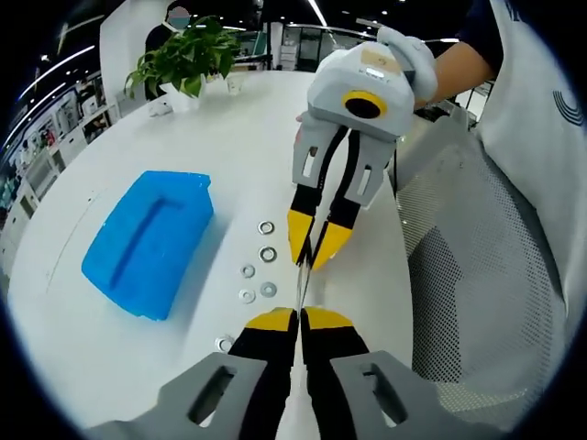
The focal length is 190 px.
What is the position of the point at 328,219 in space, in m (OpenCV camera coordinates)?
(0.027, -0.001, 0.161)

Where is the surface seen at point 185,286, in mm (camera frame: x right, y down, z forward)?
(-117, 69, 171)

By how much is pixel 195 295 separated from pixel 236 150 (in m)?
0.27

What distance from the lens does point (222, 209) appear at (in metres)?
0.24

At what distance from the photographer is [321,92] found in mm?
104

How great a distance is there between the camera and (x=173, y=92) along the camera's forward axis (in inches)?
17.46

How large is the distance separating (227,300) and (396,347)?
6.93 inches

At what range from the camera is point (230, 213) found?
240mm

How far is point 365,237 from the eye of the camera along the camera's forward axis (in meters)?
0.23

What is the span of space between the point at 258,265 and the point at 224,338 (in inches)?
3.33

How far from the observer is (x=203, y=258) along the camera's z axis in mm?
195

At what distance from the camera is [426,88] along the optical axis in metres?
0.09

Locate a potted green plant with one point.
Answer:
[182,65]

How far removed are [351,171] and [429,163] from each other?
0.21 m

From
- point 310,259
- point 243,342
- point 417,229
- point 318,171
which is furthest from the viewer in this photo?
point 417,229

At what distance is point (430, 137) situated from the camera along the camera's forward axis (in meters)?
0.25

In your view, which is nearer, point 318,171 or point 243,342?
point 243,342

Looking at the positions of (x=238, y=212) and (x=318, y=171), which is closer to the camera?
(x=318, y=171)
